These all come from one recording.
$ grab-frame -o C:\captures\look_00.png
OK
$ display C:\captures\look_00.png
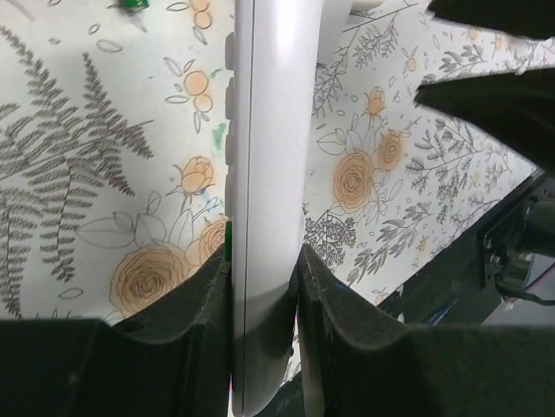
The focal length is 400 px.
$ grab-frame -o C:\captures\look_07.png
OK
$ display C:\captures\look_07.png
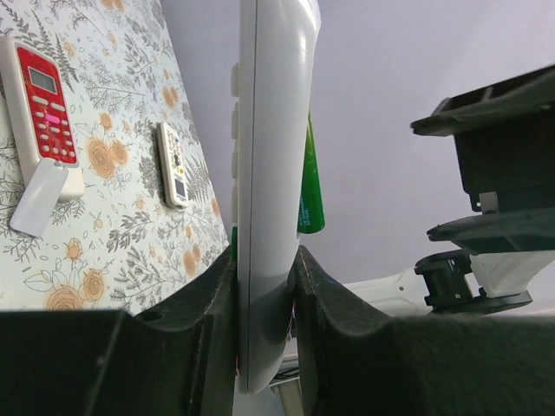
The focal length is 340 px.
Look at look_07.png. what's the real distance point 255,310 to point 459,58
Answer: About 79.1 cm.
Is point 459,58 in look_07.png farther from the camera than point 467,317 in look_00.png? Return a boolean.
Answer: True
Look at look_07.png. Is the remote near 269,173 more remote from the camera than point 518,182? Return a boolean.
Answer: False
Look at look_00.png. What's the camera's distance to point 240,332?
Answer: About 10.7 cm.
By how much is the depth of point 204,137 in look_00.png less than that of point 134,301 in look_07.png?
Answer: 17.8 cm.
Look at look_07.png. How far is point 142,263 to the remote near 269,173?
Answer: About 35.8 cm.
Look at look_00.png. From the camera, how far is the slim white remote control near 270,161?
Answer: About 8.7 cm.
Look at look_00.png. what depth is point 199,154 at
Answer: About 19.3 cm.
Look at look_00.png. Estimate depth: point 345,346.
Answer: About 5.2 cm.
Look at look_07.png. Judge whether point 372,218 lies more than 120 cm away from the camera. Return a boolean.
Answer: False
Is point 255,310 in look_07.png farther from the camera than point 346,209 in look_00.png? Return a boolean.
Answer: False
